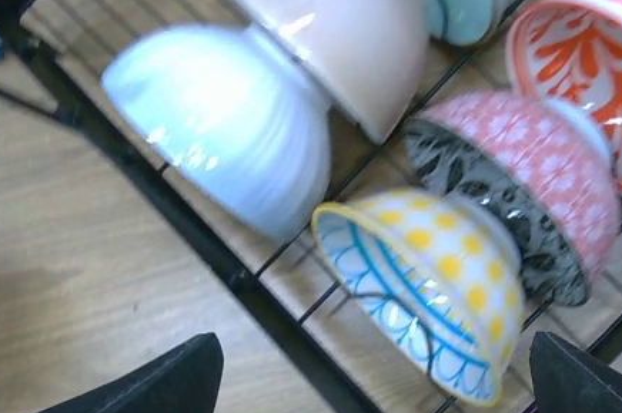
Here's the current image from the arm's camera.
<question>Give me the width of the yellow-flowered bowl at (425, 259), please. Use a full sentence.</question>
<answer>The real width of the yellow-flowered bowl at (425, 259) is roughly 8.8 centimeters.</answer>
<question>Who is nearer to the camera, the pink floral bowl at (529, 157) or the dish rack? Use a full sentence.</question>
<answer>Of the pink floral bowl at (529, 157) and the dish rack, nearest the camera position is the pink floral bowl.</answer>
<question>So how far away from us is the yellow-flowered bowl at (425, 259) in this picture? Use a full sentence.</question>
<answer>The z-distance from the camera to the yellow-flowered bowl at (425, 259) is 21.0 centimeters.</answer>
